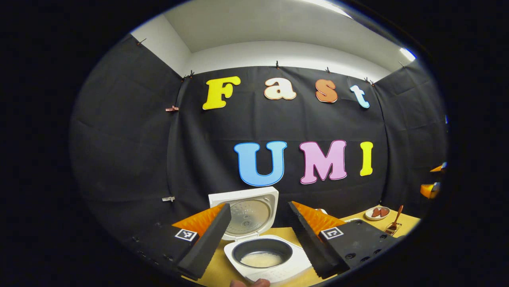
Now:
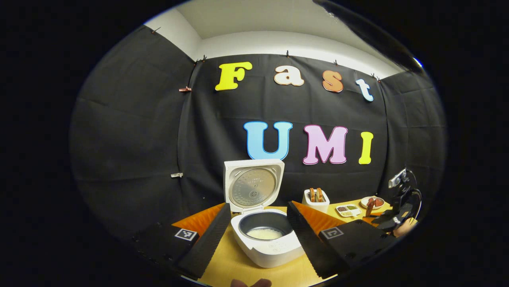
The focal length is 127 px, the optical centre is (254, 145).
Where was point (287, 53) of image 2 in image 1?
[276, 64]
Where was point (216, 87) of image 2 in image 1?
[203, 106]
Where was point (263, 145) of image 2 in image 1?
[256, 168]
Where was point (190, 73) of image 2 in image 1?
[177, 91]
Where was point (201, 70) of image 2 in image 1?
[189, 87]
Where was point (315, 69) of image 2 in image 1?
[307, 79]
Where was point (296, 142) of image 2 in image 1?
[292, 161]
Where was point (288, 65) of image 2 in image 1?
[279, 77]
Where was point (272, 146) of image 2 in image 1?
[266, 168]
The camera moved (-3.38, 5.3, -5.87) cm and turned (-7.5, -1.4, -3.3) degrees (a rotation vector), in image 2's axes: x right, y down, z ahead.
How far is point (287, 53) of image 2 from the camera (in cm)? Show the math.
Same point in image 1: (276, 64)
Lens distortion: too large to triangulate
Depth ≈ 83.4 cm
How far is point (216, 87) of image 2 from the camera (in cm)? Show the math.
Same point in image 1: (203, 106)
Lens distortion: too large to triangulate
Depth ≈ 88.7 cm
